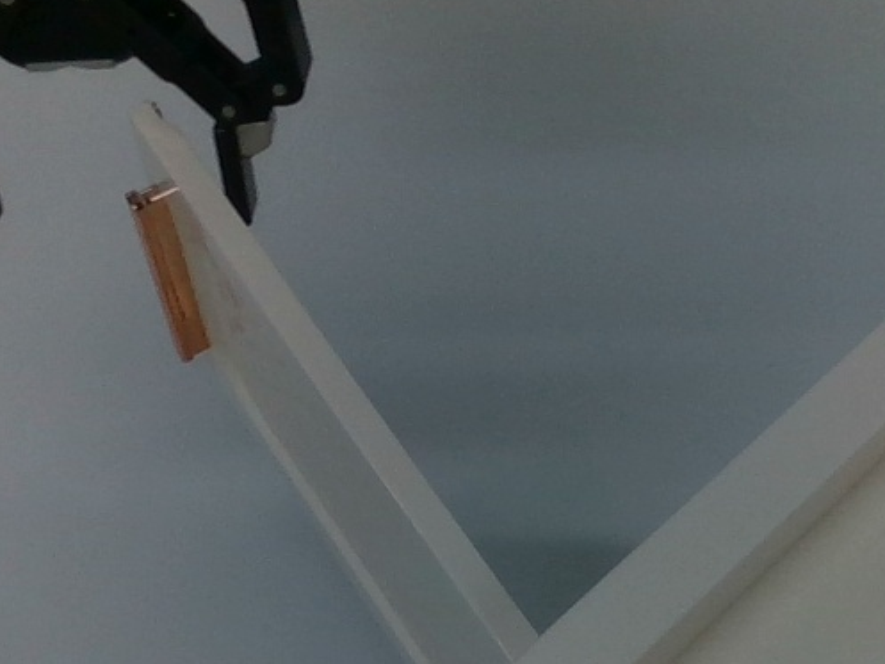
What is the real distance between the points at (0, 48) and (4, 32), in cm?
0.6
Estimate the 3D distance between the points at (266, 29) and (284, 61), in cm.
1.2
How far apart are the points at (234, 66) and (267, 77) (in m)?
0.025
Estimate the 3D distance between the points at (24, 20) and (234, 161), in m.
0.079
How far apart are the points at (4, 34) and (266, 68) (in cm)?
8.5
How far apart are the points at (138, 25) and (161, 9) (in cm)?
3.0
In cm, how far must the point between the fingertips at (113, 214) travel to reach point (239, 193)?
5.2
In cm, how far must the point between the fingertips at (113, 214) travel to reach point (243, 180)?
5.3
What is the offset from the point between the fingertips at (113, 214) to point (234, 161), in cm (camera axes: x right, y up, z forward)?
4.8, 1.3, -2.6
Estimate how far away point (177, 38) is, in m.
0.517
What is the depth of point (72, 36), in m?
0.516
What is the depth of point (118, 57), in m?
0.522
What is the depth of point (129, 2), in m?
0.506
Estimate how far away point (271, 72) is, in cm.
52.1
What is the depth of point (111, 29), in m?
0.508
